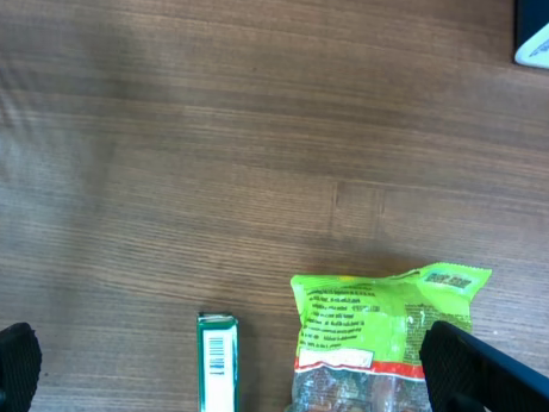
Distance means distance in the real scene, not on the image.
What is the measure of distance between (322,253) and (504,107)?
0.194 m

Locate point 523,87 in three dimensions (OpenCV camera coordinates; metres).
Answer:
(0.202, -0.097, 0.337)

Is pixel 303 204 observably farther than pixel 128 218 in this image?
Yes

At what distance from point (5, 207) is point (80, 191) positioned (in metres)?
0.051

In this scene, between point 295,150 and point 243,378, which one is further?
point 295,150

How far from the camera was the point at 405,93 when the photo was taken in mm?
315

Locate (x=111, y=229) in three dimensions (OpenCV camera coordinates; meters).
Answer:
(-0.112, 0.016, 0.256)

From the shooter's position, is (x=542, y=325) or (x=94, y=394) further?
(x=542, y=325)

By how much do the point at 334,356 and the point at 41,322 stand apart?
0.192 m

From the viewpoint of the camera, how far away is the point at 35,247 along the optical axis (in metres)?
0.244

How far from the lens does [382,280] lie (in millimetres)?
269

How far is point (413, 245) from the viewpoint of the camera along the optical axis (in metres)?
0.300

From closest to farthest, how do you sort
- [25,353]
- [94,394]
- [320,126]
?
[25,353] < [94,394] < [320,126]

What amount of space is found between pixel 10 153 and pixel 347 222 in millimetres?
244

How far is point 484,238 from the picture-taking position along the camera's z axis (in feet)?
1.025

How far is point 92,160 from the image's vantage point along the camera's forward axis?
0.849ft

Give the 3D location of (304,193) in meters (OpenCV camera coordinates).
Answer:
(0.021, -0.009, 0.287)

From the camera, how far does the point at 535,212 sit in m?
0.324

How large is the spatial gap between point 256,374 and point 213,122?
0.180 metres

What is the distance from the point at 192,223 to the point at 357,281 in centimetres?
11.8

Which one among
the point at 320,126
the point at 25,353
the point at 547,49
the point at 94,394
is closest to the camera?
the point at 25,353

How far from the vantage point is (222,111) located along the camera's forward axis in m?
0.282

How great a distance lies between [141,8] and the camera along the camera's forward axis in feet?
0.918
